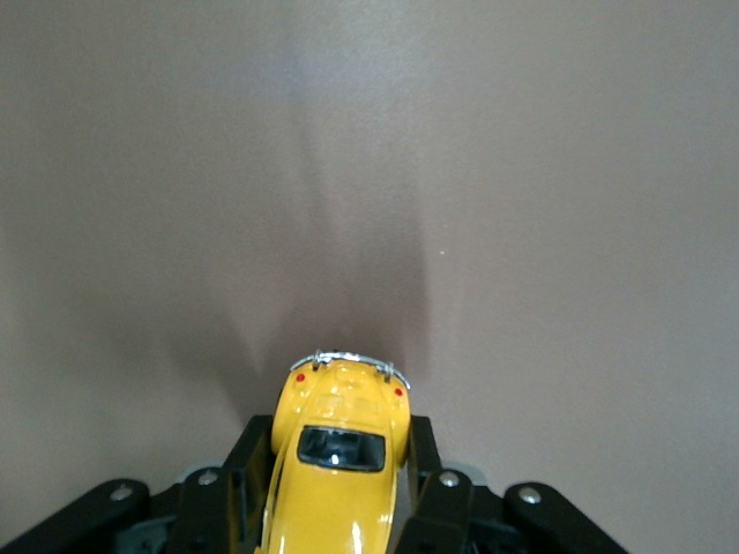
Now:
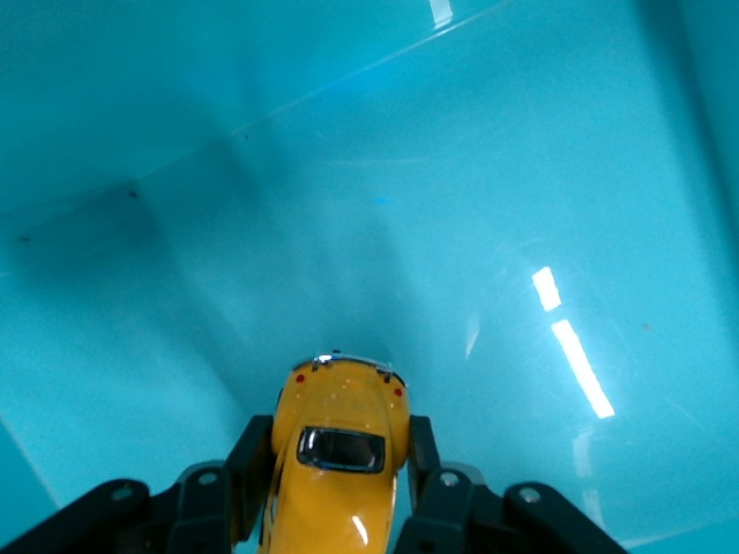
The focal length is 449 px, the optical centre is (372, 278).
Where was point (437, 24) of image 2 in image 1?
out of view
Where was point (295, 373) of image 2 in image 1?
moved
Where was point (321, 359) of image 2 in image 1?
moved
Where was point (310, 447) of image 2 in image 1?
moved
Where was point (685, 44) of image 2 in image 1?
out of view
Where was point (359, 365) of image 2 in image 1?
moved
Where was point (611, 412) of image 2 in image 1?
out of view
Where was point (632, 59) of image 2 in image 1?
out of view
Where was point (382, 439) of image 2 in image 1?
moved
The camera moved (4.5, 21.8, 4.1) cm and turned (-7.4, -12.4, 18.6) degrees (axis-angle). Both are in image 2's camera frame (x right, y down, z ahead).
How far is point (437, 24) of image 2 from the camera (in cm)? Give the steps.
Match in image 1: out of view, so can't triangulate
Depth by eye ≈ 14.9 cm
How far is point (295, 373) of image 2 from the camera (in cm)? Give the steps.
Match in image 1: it moved, so can't triangulate
Depth by eye ≈ 15.0 cm
